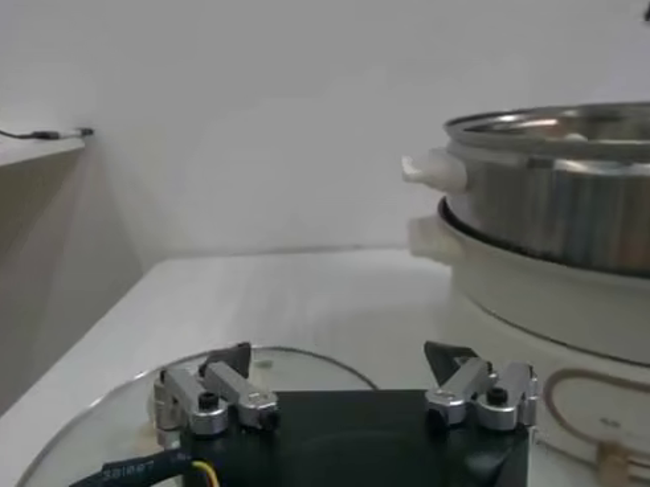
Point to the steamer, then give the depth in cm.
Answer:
column 591, row 192, 24.1cm
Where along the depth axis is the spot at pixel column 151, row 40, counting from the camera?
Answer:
The distance between the lens and the spot at pixel column 151, row 40 is 65.3cm.
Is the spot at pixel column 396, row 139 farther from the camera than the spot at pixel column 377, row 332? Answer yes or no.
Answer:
yes
